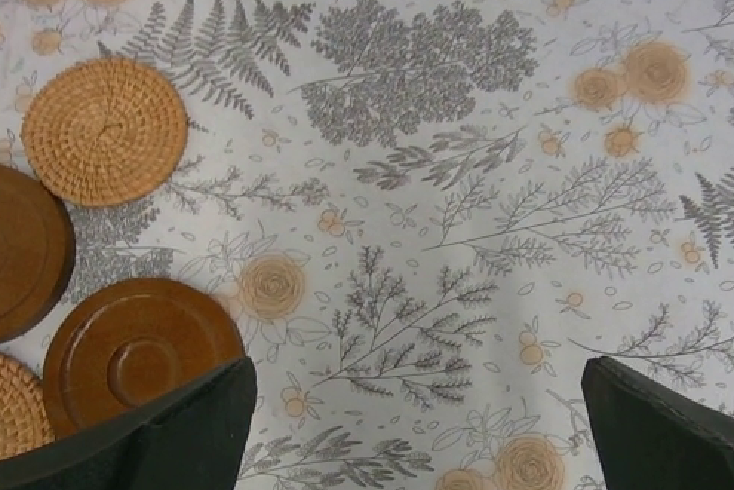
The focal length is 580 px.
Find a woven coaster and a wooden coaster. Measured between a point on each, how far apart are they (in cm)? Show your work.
Woven coaster: at (106, 128), depth: about 35.4 cm
Wooden coaster: at (6, 229), depth: about 33.5 cm
Gap across the image: about 8.0 cm
Depth gap = 35.4 - 33.5 = 1.9 cm
Distance = sqrt(gap across the image^2 + depth gap^2) = sqrt(8.0^2 + 1.9^2) = 8.2 cm
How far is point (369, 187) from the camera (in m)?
0.356
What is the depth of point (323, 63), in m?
0.371
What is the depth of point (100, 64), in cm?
36.2
